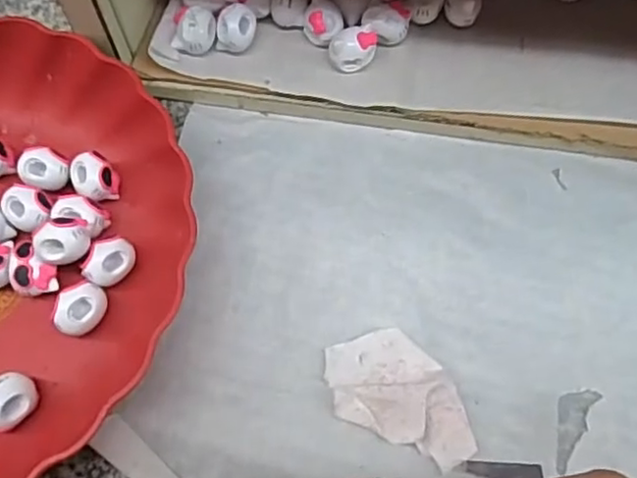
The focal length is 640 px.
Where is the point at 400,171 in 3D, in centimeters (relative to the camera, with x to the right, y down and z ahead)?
(4.4, -3.6, 34.2)

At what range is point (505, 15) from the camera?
37.0cm

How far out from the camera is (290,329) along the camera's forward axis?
0.308 m

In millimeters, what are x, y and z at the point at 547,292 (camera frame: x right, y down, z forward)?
(113, 27, 318)

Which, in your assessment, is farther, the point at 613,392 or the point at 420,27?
the point at 420,27

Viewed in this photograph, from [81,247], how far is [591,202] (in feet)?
0.846

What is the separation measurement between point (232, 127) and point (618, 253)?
21.2 cm

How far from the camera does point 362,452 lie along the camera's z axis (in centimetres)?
28.8

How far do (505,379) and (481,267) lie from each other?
2.19 inches

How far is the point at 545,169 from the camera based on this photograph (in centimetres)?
34.2

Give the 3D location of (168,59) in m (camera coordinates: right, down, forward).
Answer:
(-0.081, -0.097, 0.343)

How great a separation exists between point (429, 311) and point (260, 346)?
8.3 centimetres

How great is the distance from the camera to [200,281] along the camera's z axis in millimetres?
320

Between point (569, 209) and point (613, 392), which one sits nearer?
point (613, 392)

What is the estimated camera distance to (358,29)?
33.7 centimetres

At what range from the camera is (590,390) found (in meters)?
0.300

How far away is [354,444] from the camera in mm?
289

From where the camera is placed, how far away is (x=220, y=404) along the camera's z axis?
0.295 meters

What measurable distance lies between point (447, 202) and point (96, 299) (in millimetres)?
182

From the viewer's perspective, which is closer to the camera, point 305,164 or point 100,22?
point 100,22

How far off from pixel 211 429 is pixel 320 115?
0.569 feet
